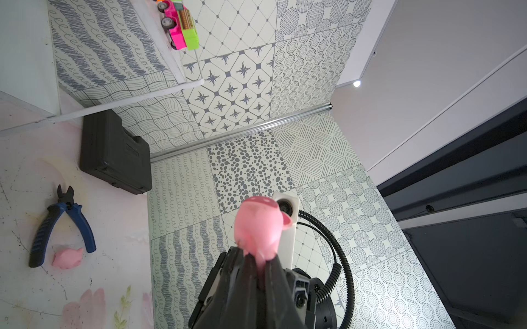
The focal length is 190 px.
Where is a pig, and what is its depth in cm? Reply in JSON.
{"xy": [260, 222], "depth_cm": 8.5}
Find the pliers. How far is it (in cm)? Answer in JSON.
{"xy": [66, 204], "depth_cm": 38.8}
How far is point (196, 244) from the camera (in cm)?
74.4
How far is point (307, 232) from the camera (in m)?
0.747
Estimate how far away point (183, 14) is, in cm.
20.4
